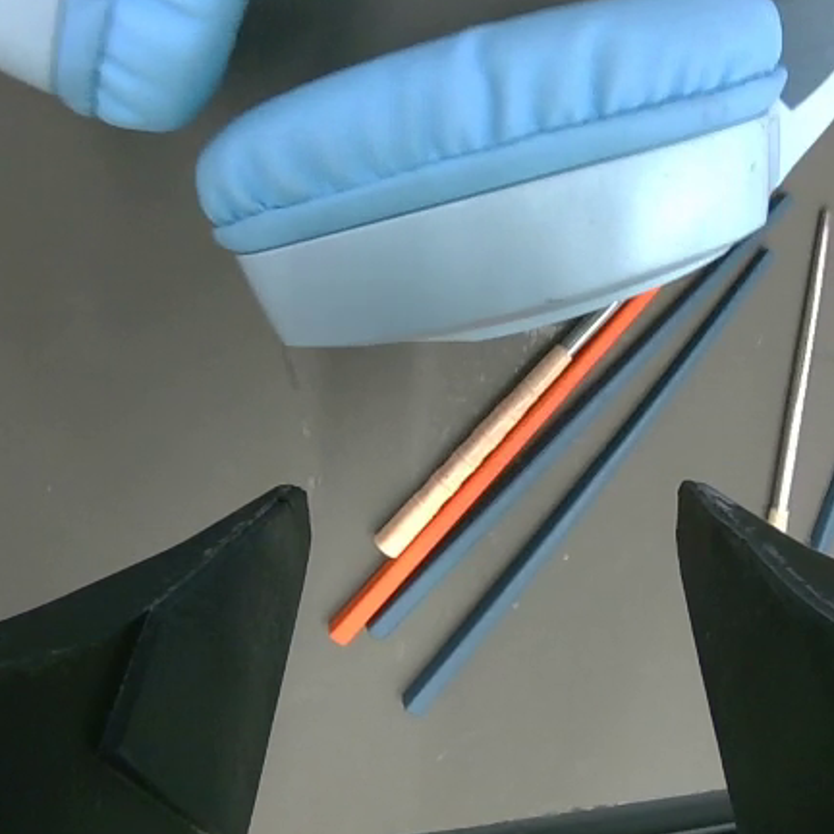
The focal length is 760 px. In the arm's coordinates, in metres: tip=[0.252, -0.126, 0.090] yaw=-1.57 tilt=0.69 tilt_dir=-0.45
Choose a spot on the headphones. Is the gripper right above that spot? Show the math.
Headphones: at (495, 180)
Going straight down, the gripper lands at: (403, 409)
Offset right in the image ≈ -0.004 m
Offset up in the image ≈ 0.061 m
Image right, in the arm's axes = (cos(yaw), sin(yaw)) = (cos(-1.57), sin(-1.57)) = (0.001, -1.000)
Image up, in the arm's axes = (-sin(yaw), cos(yaw)) = (1.000, 0.001)
Move = offset right × image right + offset up × image up = -0.004 × (0.001, -1.000) + 0.061 × (1.000, 0.001) = (0.061, 0.004) m
Goal = tip + move = (0.252, -0.126) + (0.061, 0.004) = (0.313, -0.122) m
Distance to move = √(0.061² + 0.004²) = 0.061 m
Lined up (within 0.02 m)? 0.061 ≥ 0.02, so no
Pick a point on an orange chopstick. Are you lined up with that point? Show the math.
Orange chopstick: at (394, 572)
Going straight down, the gripper lands at: (403, 409)
Offset right in the image ≈ -0.005 m
Offset up in the image ≈ -0.049 m
Image right, in the arm's axes = (cos(yaw), sin(yaw)) = (cos(-1.57), sin(-1.57)) = (0.001, -1.000)
Image up, in the arm's axes = (-sin(yaw), cos(yaw)) = (1.000, 0.001)
Move = offset right × image right + offset up × image up = -0.005 × (0.001, -1.000) + (-0.049) × (1.000, 0.001) = (-0.049, 0.005) m
Goal = tip + move = (0.252, -0.126) + (-0.049, 0.005) = (0.203, -0.121) m
Distance to move = √((-0.049)² + 0.005²) = 0.049 m
Lined up (within 0.02 m)? 0.049 ≥ 0.02, so no
